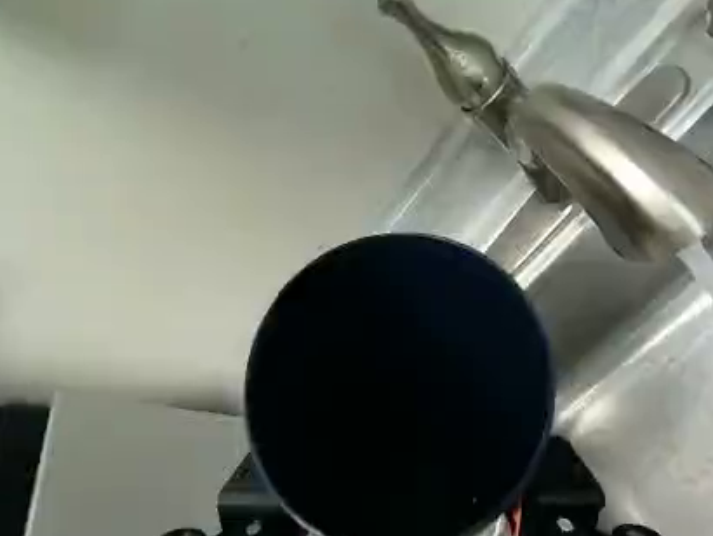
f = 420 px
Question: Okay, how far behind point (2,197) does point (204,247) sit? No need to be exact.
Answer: Around 8 cm deeper.

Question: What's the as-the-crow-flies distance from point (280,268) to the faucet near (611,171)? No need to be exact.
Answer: I get 40 cm.

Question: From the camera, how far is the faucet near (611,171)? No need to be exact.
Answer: Maybe 19 cm.

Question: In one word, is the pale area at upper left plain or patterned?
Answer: Plain

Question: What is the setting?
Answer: A sink area

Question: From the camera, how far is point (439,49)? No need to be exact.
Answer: Its depth is about 33 cm.

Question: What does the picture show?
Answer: A large round black disc partly blocks the view of a brushed metal faucet beside a shiny metallic surface and a plain pale surface.

